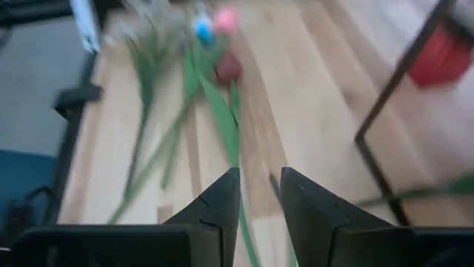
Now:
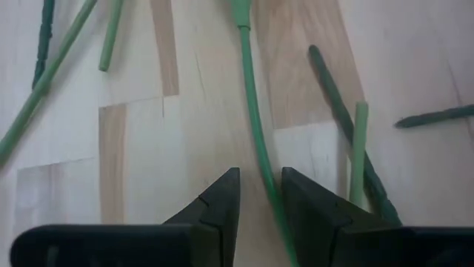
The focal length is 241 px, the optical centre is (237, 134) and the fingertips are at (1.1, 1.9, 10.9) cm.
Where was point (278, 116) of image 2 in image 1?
[254, 211]
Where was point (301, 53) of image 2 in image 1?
[265, 179]
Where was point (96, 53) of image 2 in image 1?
[158, 177]
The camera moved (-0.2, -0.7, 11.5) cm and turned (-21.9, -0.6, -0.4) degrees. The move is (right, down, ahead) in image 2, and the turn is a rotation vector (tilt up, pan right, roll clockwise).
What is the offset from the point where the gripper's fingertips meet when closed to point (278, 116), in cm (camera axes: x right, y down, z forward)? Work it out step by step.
Match in image 1: (254, 211)
Lens distortion: small
With the camera's turn undone = (254, 211) rotated by (21.9, 0.6, 0.4) degrees = (256, 117)
Shift in x = 256 - 278 = -22 px
Pixels from centre = 256 - 237 = 19 px
Depth = (focal length · move right - pixels from centre · move ahead) / shift = (241 · (-0.2) - 19 · 11.5) / (-22) = (-48.2 - 218.5) / (-22) = -266.7 / (-22) = 12.1 cm
Right of the camera = (x - centre x) · depth / focal length = (278 - 237) · 12.1 / 241 = 2.1 cm
Down from the camera = (y - centre y) · depth / focal length = (116 - 134) · 12.1 / 241 = -0.9 cm
Offset = (right, down, depth) - fingertips = (2.1, -0.9, 12.1) - (1.1, 1.9, 10.9) = (1.0, -2.8, 1.2) cm
Between the fingers? no
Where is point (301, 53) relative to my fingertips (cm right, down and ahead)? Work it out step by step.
Match in image 1: (265, 179)
Lens distortion: small
With the camera's turn undone = (265, 179) rotated by (21.9, 0.6, 0.4) degrees = (268, 86)
Shift in x = 268 - 301 = -33 px
Pixels from centre = 268 - 237 = 31 px
Depth = (focal length · move right - pixels from centre · move ahead) / shift = (241 · (-0.2) - 31 · 11.5) / (-33) = (-48.2 - 356.5) / (-33) = -404.7 / (-33) = 12.3 cm
Right of the camera = (x - centre x) · depth / focal length = (301 - 237) · 12.3 / 241 = 3.3 cm
Down from the camera = (y - centre y) · depth / focal length = (53 - 134) · 12.3 / 241 = -4.1 cm
Offset = (right, down, depth) - fingertips = (3.3, -4.1, 12.3) - (1.1, 1.9, 10.9) = (2.2, -6.0, 1.4) cm
Between the fingers? no
